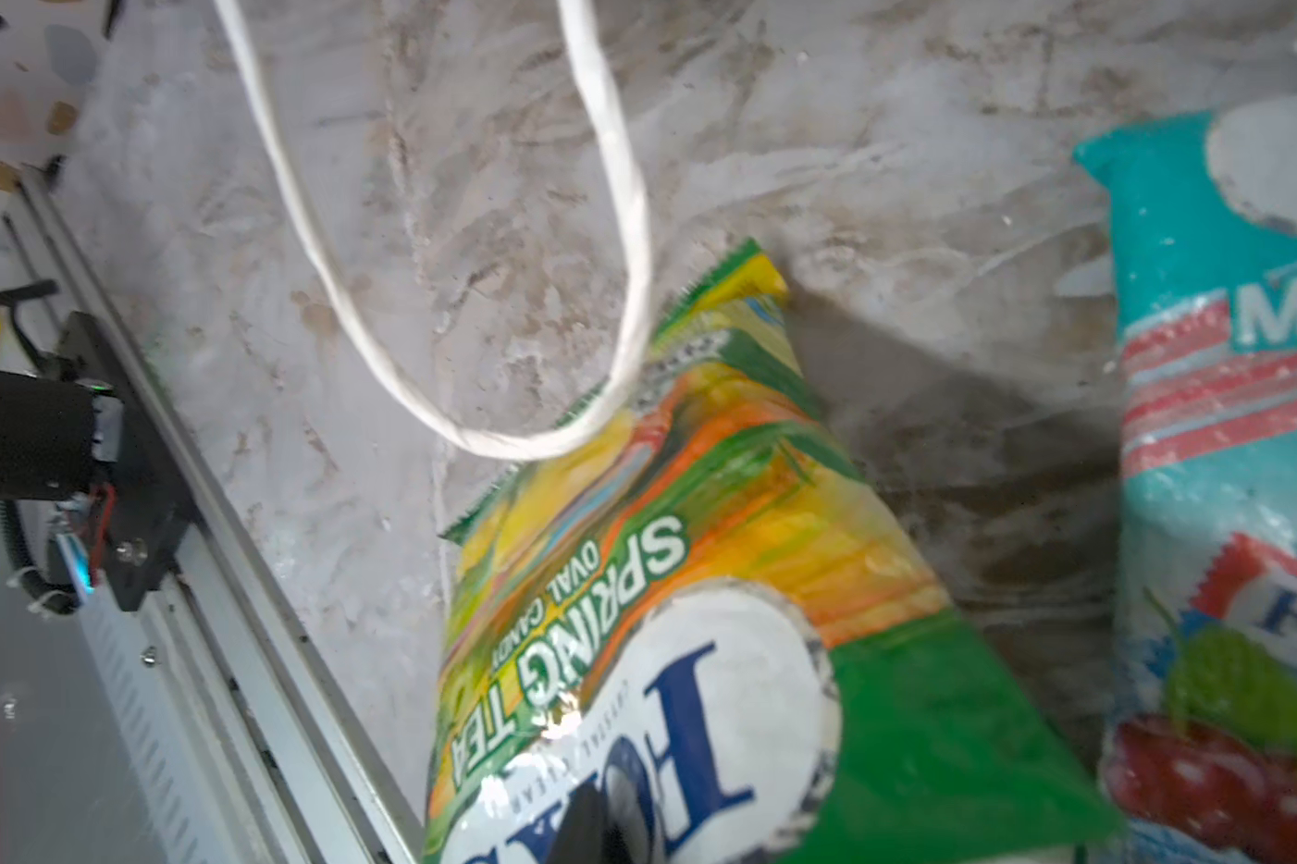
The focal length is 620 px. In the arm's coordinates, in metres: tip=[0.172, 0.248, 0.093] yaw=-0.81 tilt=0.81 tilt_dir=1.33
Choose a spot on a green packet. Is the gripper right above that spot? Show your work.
Green packet: pixel (833, 770)
Spot straight below the gripper: (794, 724)
Error right in the image ~ 0.033 m
Error up in the image ~ 0.013 m (measured parallel to the ground, though from here the point appears below the landing spot)
Image right, in the arm's axes = (cos(yaw), sin(yaw)) = (cos(-0.81), sin(-0.81)) = (0.689, -0.724)
Image up, in the arm's axes = (-sin(yaw), cos(yaw)) = (0.724, 0.689)
Move = error right * image right + error up * image up = 0.033 * (0.689, -0.724) + 0.013 * (0.724, 0.689) = (0.032, -0.015) m
New position = tip + move = (0.172, 0.248) + (0.032, -0.015) = (0.204, 0.233) m
Distance to move = sqrt(0.032**2 + (-0.015)**2) = 0.035 m
Lined up (within 0.02 m)? 0.035 >= 0.02, so no
